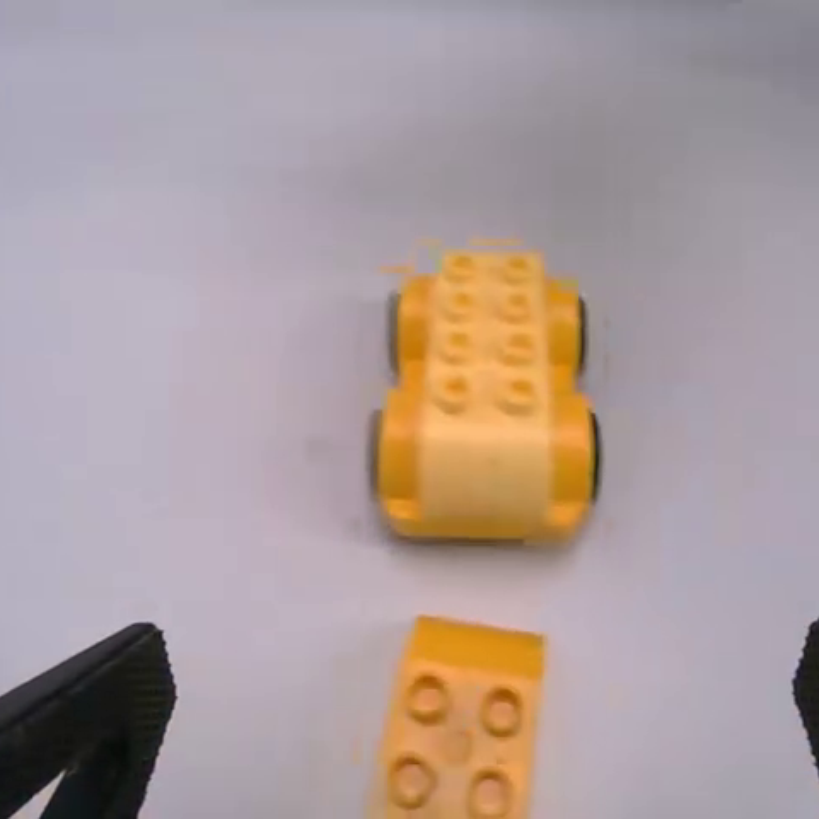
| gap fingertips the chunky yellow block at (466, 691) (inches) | 1.9 |
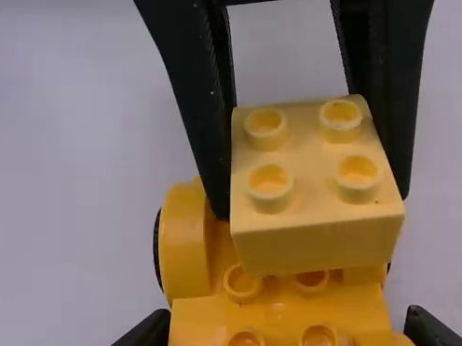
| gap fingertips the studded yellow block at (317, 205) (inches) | 1.6 |
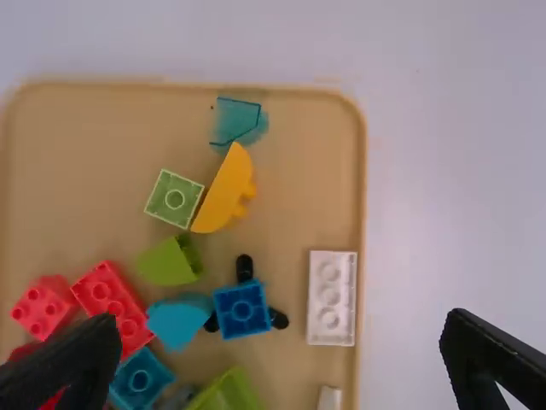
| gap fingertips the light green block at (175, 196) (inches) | 6.2 |
